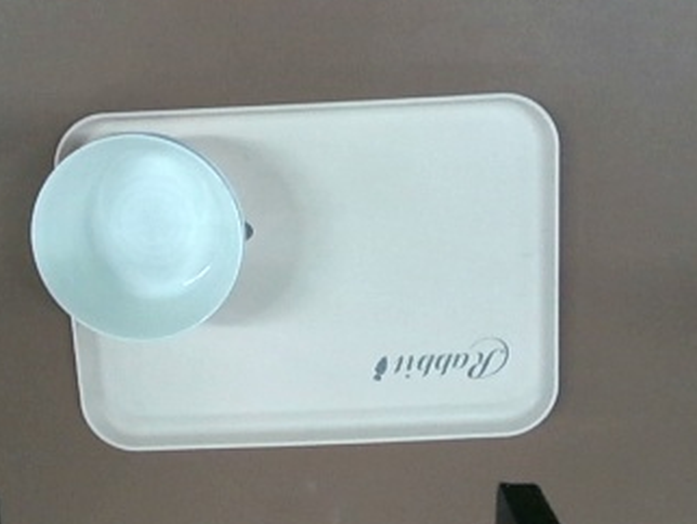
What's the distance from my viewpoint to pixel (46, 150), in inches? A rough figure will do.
Its depth is about 20 inches.
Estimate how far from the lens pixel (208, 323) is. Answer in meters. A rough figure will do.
Estimated at 0.54 meters.
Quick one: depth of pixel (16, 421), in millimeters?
It's about 556 millimeters away.
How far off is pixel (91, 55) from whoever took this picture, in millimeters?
Looks like 491 millimeters.
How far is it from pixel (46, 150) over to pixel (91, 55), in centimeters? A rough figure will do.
My estimate is 7 centimeters.
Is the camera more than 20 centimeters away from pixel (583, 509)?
yes
